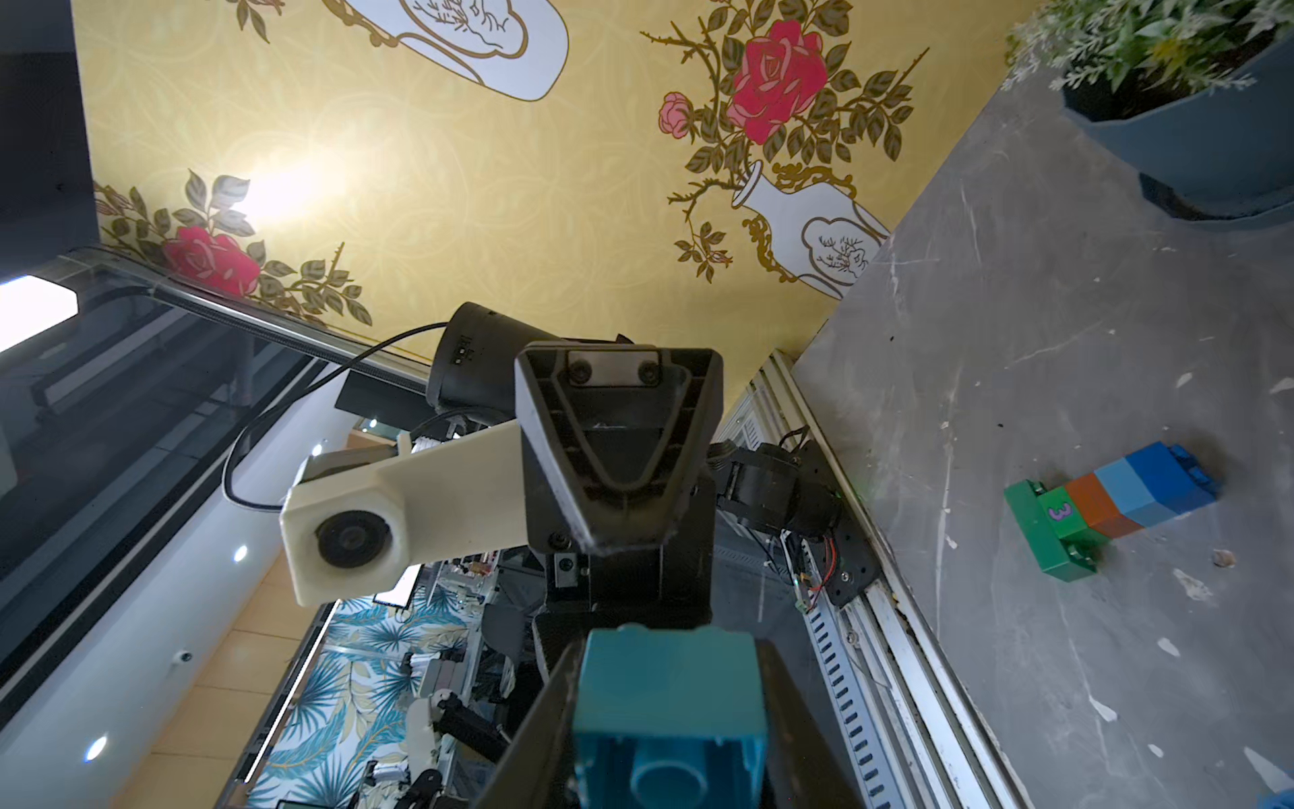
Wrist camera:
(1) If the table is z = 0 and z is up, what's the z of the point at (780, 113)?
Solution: It's 0.20 m up.
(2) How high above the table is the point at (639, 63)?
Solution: It's 0.37 m up.
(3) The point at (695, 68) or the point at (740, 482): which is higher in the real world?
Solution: It's the point at (695, 68).
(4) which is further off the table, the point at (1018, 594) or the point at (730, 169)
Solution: The point at (730, 169) is higher.
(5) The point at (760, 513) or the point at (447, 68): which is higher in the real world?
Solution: The point at (447, 68) is higher.
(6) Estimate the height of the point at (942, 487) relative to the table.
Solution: It's 0.00 m up.
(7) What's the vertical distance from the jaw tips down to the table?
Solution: The tips are 0.36 m up.
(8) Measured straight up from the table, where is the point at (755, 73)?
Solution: It's 0.25 m up.
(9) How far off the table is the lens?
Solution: The camera is at 0.42 m.
